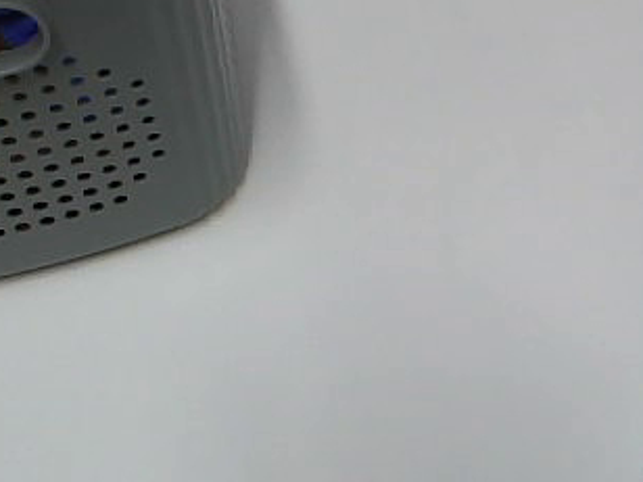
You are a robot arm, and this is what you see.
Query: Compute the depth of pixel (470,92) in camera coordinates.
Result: Around 500 millimeters
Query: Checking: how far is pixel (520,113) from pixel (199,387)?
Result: Around 201 millimeters
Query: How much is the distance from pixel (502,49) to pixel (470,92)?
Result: Around 35 millimeters
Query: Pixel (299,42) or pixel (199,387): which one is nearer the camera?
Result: Pixel (199,387)
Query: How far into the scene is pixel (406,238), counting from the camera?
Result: Around 450 millimeters
